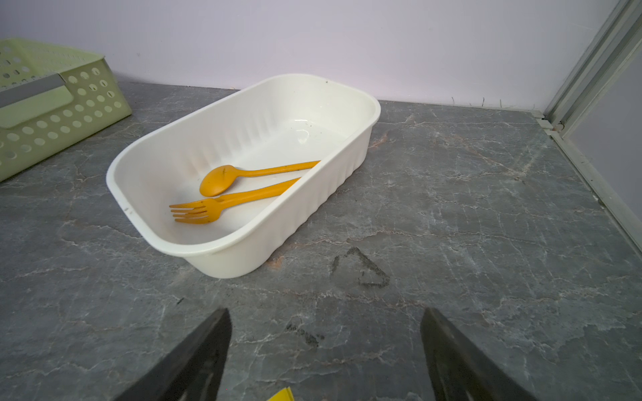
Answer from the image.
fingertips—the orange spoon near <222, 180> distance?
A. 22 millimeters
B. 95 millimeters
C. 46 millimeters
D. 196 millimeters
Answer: D.
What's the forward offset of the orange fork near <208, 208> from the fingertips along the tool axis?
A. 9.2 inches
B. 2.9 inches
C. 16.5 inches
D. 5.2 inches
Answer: D.
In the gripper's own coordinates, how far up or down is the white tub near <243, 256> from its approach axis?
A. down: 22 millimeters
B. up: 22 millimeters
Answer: A.
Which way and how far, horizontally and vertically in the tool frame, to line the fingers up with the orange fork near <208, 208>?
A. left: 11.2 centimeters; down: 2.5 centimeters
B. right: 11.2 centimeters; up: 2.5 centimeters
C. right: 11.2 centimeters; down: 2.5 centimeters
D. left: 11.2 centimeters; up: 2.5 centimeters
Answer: A.
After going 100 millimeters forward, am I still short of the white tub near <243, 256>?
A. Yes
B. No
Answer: B.
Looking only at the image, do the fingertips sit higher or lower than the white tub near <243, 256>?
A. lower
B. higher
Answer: A.
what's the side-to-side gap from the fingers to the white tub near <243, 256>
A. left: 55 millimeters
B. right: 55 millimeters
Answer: A.
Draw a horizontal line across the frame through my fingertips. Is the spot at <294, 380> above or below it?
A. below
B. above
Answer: A.
